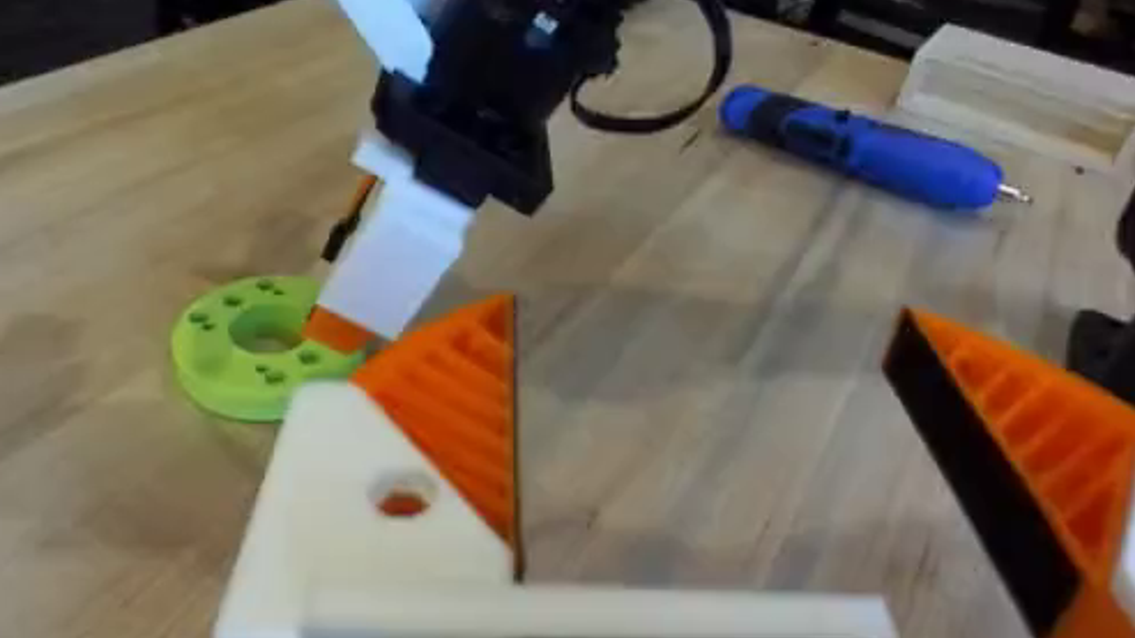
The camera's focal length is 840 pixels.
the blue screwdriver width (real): 47 mm
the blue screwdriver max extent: 204 mm
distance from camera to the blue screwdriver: 619 mm
